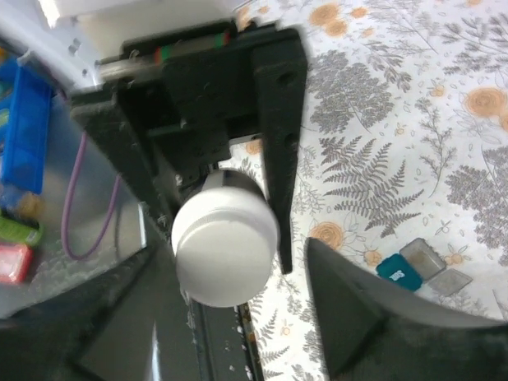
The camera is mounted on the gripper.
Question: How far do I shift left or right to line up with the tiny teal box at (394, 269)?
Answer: right by 15.8cm

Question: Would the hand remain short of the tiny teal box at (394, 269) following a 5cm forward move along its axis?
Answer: yes

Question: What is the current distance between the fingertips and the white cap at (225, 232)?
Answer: 1.4cm

